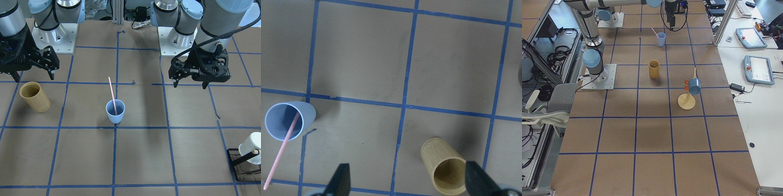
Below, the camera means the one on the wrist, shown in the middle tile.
> Estimate how far the cup at pixel 289,121 sits to the left or right of the gripper tips.
Left by 25.8 cm.
> Tool tip moves 20 cm along its heading. Still short of the cup at pixel 289,121 afterwards?
Yes.
> what's the forward distance to the chopstick at pixel 280,152 from the fingertips along the tool axis
Roughly 20.1 cm.
> What's the sideways correction so the jaws line up with the chopstick at pixel 280,152?
Left by 23.0 cm.
